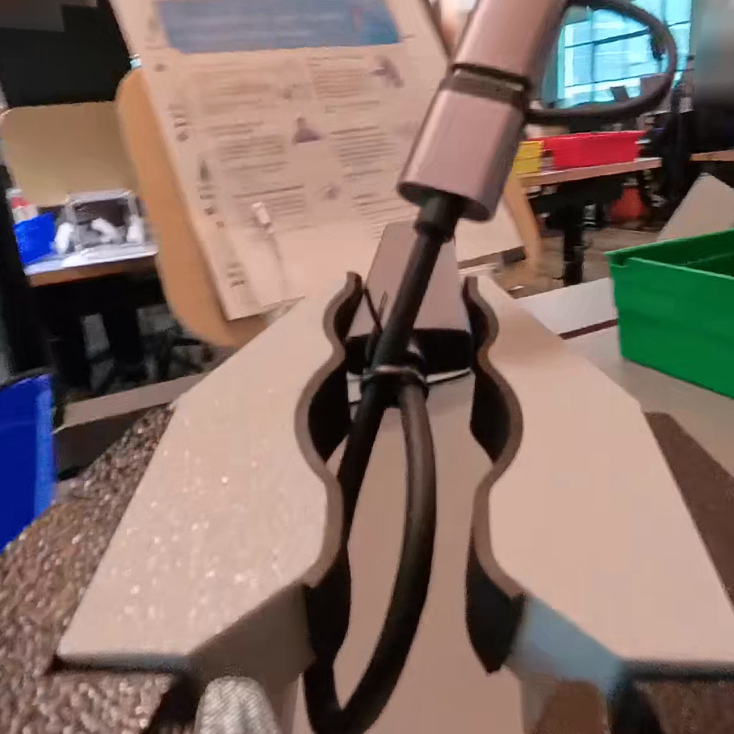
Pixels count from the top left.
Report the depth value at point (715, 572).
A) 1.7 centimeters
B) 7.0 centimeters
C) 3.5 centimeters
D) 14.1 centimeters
B
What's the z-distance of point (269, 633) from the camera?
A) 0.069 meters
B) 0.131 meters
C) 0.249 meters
A
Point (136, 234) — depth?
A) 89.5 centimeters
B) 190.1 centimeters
B
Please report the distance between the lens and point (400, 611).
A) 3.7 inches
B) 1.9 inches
A
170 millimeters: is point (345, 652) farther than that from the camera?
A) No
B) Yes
B
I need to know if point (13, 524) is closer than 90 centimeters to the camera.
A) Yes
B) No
A
